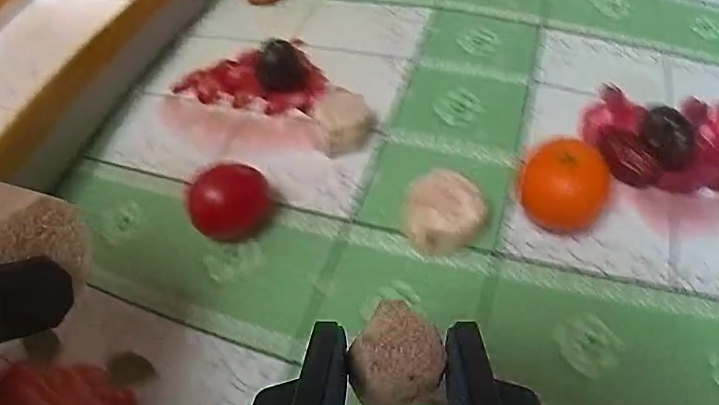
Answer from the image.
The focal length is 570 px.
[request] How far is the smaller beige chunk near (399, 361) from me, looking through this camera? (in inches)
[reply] 5 in
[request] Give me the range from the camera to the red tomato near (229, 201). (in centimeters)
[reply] 20 cm
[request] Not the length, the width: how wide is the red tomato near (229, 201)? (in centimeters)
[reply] 3 cm
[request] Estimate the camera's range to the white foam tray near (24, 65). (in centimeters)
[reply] 31 cm
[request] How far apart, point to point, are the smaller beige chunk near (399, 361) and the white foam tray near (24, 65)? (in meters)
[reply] 0.34 m
